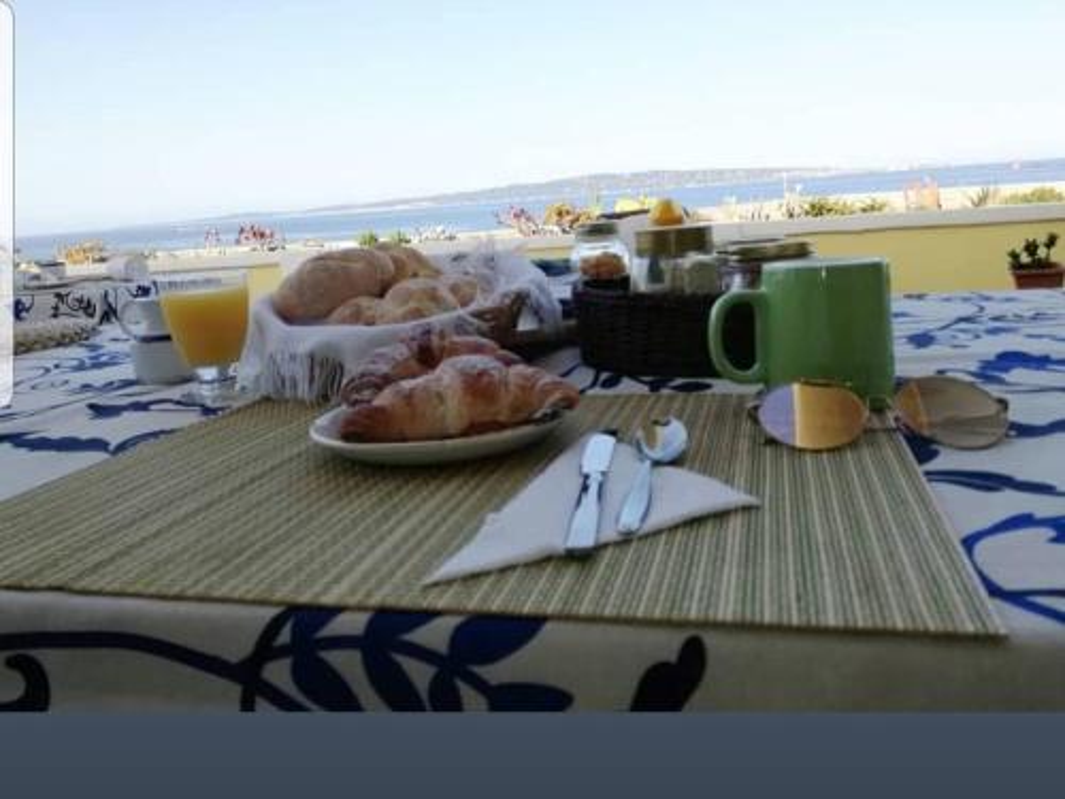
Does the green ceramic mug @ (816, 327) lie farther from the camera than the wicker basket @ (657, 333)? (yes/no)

no

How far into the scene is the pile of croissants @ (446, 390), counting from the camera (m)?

0.815 m

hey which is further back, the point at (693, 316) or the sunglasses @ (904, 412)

the point at (693, 316)

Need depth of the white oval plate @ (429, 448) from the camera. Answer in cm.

79.6 cm

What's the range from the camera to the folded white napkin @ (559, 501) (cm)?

71.8 cm

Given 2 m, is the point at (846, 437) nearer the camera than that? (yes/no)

yes

